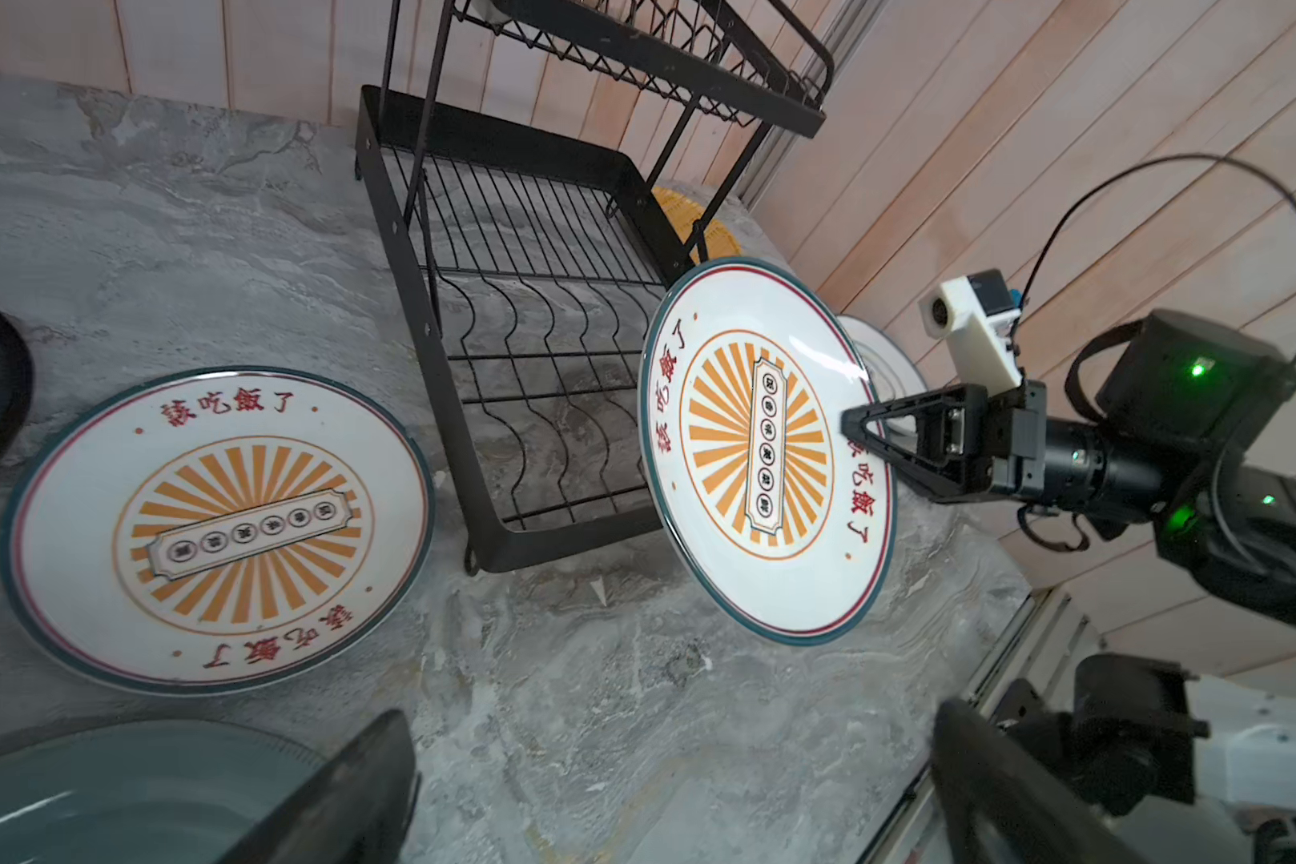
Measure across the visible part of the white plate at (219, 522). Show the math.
Physical size ≈ 17.3 cm
Opposite edges: (183, 374), (249, 687)
Size in pixels = sqrt((249 - 183)^2 + (687 - 374)^2) = 320 px
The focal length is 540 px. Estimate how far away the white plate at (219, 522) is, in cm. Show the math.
Depth = focal length * physical size / size in pixels = 540 * 17.3 / 320 = 29.2 cm
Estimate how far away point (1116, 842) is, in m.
0.06
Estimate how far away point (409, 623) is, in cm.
31.3
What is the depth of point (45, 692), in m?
0.23
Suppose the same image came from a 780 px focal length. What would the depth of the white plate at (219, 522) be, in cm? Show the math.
Depth = focal length * physical size / size in pixels = 780 * 17.3 / 320 = 42.2 cm
